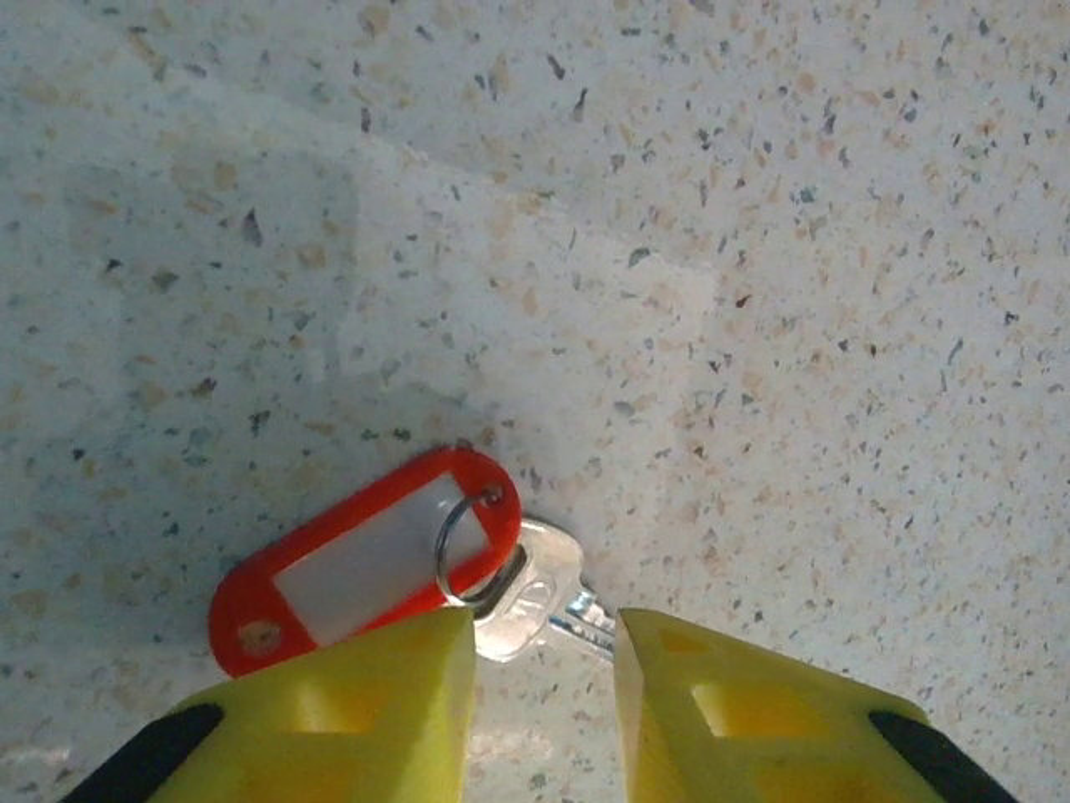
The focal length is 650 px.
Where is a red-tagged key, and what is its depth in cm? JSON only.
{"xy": [351, 572], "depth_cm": 9.7}
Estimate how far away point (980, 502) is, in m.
0.160
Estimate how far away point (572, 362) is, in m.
0.106
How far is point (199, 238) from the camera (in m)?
0.081
